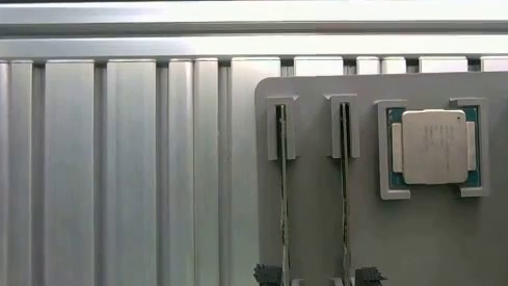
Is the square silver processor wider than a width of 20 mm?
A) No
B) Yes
B) Yes
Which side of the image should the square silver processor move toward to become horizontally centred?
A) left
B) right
A) left
